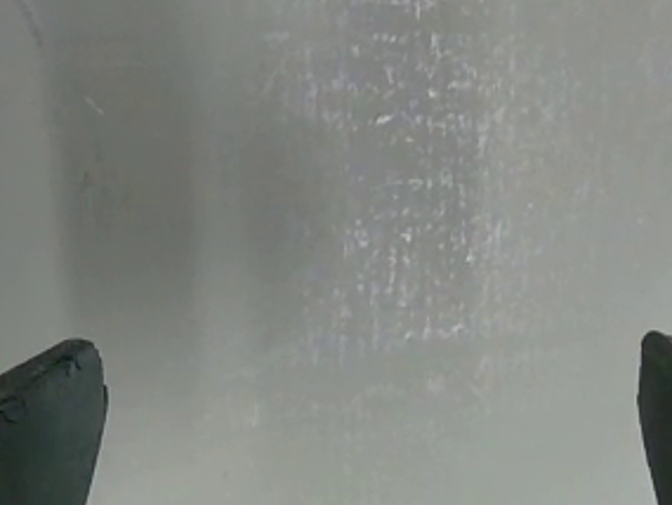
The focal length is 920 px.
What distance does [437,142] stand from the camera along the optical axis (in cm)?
20.6

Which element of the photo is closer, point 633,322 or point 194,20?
point 194,20

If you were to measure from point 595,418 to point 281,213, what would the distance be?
0.105 metres

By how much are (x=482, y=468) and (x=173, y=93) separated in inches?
4.82

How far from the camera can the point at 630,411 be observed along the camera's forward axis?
24.5 centimetres

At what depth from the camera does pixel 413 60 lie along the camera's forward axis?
0.654 feet

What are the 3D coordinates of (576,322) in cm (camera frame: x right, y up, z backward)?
(6.1, -1.8, -23.2)

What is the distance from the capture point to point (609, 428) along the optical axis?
245 millimetres

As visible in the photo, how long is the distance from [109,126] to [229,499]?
0.090m

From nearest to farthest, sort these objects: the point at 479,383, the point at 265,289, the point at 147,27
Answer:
1. the point at 147,27
2. the point at 265,289
3. the point at 479,383

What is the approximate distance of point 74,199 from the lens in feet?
0.609

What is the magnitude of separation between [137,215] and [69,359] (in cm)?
6.0

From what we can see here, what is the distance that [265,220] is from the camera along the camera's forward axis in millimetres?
199

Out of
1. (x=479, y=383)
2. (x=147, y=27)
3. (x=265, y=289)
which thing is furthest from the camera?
(x=479, y=383)

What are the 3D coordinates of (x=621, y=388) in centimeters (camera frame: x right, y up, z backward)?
(7.6, -3.6, -24.2)

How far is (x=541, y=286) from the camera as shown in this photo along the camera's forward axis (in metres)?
0.226

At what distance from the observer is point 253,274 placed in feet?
0.662

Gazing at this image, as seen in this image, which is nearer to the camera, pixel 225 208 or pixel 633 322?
pixel 225 208

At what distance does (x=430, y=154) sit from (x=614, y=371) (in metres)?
0.081

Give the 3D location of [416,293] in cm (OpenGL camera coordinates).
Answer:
(1.9, -1.0, -21.5)

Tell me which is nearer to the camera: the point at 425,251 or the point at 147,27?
the point at 147,27

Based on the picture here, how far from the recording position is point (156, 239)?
0.634 feet

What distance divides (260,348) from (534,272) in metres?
0.069
